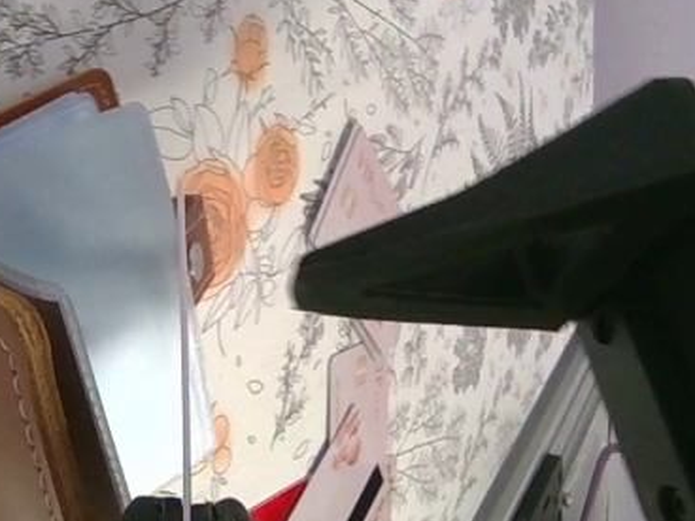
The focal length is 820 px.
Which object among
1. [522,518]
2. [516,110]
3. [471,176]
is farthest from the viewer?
[522,518]

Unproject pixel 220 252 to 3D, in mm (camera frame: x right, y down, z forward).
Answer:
(-39, -3, 243)

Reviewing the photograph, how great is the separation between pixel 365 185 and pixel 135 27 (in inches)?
5.48

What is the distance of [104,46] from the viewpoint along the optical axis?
19.1 cm

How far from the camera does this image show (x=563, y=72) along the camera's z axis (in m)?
0.594

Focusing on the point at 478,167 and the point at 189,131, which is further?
the point at 478,167

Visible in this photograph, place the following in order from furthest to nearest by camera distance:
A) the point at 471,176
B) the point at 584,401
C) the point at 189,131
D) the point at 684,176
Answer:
the point at 584,401 > the point at 471,176 > the point at 189,131 > the point at 684,176

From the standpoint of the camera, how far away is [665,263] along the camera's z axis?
0.188 meters

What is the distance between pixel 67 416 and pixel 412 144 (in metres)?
0.285

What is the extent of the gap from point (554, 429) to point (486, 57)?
32.4 cm

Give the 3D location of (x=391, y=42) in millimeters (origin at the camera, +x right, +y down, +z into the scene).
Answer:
(16, -88, 340)

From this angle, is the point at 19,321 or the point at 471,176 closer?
the point at 19,321

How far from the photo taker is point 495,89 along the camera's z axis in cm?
46.5

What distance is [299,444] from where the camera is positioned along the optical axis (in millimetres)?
302

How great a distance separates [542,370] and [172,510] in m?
0.564

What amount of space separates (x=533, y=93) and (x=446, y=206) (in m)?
0.395

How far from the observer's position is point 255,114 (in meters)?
0.255

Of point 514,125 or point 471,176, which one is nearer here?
point 471,176

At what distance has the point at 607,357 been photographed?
0.649 ft

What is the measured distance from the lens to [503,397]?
1.767 ft

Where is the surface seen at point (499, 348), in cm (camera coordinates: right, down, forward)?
(8.7, 5.2, 51.8)

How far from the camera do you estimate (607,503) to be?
0.735 meters

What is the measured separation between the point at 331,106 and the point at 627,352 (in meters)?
0.147
